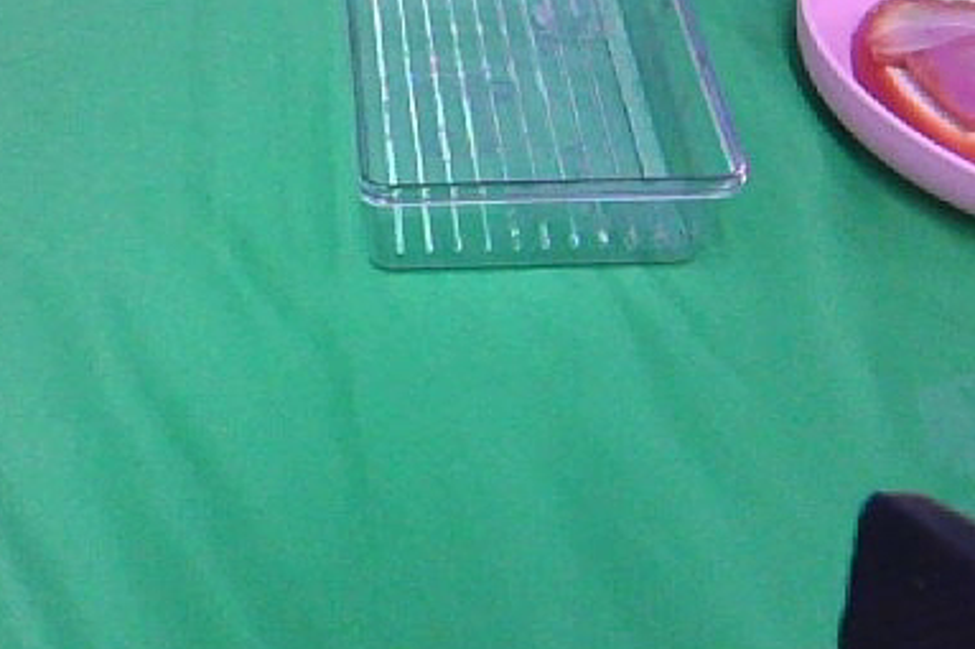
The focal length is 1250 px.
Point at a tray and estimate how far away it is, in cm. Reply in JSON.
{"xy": [543, 189], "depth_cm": 43.0}
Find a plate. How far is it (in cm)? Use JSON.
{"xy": [960, 189], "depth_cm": 46.6}
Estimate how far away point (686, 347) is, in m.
0.44
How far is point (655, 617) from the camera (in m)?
0.38
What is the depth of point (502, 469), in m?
0.41
